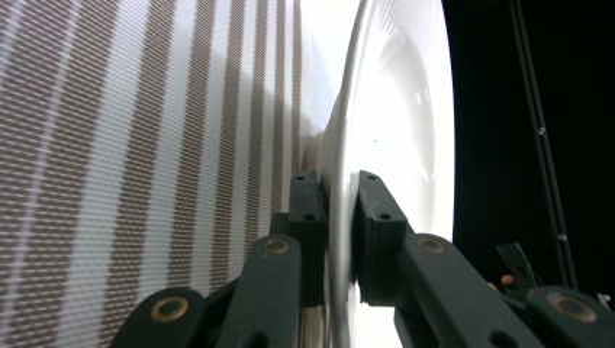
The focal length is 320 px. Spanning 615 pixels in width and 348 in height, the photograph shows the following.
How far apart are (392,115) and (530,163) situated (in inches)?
44.22

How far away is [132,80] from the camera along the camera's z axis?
0.376ft

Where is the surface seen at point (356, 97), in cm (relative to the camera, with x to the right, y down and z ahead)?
(1.2, -1.9, 7.7)

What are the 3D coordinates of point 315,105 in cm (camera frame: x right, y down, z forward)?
(0.7, -5.9, 26.7)

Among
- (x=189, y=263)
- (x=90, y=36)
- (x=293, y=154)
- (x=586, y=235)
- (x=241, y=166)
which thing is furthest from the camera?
(x=586, y=235)

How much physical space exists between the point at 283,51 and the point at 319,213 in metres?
0.177

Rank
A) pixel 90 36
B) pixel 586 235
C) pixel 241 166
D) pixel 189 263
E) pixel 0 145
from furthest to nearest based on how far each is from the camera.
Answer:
pixel 586 235, pixel 241 166, pixel 189 263, pixel 90 36, pixel 0 145

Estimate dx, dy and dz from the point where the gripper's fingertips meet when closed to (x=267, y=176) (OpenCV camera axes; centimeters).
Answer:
(-3.3, -0.6, 7.4)

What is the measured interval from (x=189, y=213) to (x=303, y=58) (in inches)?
6.83

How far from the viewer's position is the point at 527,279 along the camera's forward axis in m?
0.402

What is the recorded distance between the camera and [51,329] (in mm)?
85

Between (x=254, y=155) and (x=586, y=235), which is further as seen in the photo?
(x=586, y=235)

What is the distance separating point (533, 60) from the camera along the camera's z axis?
110.3 centimetres

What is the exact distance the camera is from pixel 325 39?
30.8 cm

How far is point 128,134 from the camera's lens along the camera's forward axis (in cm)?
11.1

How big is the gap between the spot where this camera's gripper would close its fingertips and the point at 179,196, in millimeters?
63

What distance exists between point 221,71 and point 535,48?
4.370 feet

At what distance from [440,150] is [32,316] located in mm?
224

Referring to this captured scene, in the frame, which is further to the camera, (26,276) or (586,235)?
(586,235)

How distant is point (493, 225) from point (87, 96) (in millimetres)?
1228

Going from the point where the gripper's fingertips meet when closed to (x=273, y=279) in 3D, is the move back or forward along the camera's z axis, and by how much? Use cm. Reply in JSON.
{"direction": "back", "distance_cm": 5.2}

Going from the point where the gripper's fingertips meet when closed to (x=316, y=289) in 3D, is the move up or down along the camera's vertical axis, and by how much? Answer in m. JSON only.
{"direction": "down", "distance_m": 0.022}

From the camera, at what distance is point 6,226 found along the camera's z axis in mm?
78

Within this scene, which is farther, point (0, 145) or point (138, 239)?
point (138, 239)

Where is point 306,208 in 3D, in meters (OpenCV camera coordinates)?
(0.000, 0.009, 0.085)

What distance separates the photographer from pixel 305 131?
0.243 meters

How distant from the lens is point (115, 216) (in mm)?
103
